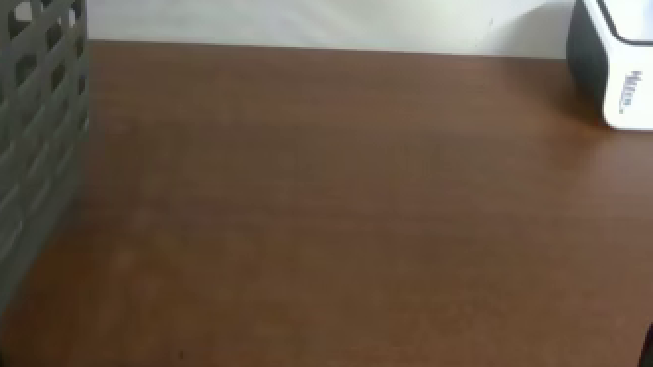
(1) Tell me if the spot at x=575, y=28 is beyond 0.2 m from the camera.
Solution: yes
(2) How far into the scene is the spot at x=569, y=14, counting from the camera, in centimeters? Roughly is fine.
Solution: 59 cm
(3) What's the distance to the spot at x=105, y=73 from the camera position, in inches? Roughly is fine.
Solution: 22 in
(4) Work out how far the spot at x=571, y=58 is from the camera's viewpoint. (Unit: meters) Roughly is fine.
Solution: 0.57 m
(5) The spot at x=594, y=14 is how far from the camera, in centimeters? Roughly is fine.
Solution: 51 cm
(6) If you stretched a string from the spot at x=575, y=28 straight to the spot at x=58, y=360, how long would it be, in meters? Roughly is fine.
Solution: 0.48 m
